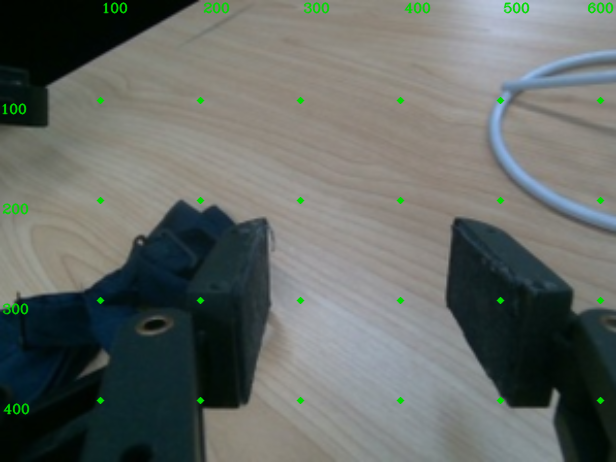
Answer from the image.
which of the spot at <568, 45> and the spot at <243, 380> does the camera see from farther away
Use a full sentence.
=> Between the spot at <243, 380> and the spot at <568, 45>, the one that lies farther from the camera is the spot at <568, 45>.
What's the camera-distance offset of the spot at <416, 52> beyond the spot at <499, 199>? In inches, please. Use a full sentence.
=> The difference in camera distance, the spot at <416, 52> minus the spot at <499, 199>, is 3.8 in.
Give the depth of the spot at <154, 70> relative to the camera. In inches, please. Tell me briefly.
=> The spot at <154, 70> sits 13.6 in from the camera.
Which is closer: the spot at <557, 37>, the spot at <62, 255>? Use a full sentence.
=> Between the spot at <557, 37> and the spot at <62, 255>, the one closer to the camera is the spot at <62, 255>.
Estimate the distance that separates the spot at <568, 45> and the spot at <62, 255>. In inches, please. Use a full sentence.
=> distance from the spot at <568, 45> to the spot at <62, 255> is roughly 12.3 in
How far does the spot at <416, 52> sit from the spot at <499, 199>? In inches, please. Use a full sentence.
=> Measured point to point, the spot at <499, 199> and the spot at <416, 52> are 5.7 in apart.
